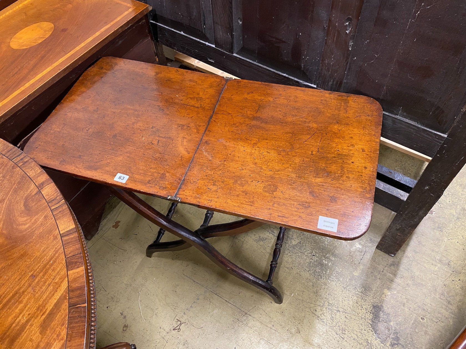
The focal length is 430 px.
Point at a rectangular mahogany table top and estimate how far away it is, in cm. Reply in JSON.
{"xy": [220, 143], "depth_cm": 109.7}
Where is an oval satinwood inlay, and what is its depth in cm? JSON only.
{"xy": [32, 35], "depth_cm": 131.8}
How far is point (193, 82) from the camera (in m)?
1.24
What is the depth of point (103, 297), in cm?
148.6
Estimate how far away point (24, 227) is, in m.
0.93
